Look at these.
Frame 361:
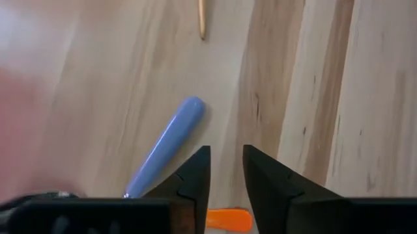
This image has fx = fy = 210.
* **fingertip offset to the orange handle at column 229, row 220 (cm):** right 0.4 / down 6.5 / forward 2.1
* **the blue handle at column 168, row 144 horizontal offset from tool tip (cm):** left 4.1
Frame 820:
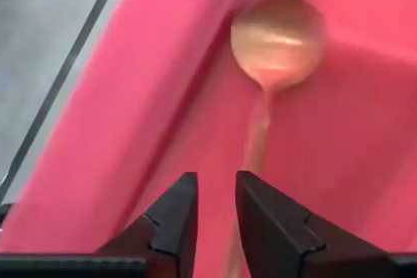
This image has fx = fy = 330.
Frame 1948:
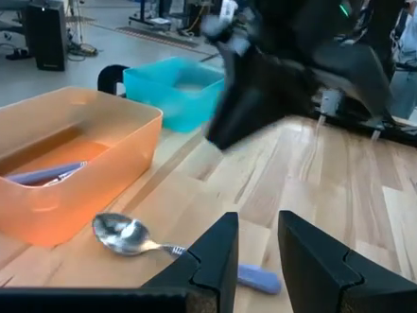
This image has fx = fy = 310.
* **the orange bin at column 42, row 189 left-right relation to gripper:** left
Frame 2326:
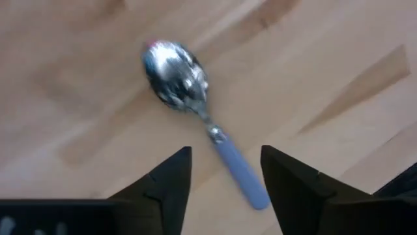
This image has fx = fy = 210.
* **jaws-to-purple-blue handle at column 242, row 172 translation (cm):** right 1.7 / down 4.7 / forward 5.5
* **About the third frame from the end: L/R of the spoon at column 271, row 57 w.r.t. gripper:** right
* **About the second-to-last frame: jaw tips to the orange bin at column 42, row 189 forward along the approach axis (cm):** 9.6
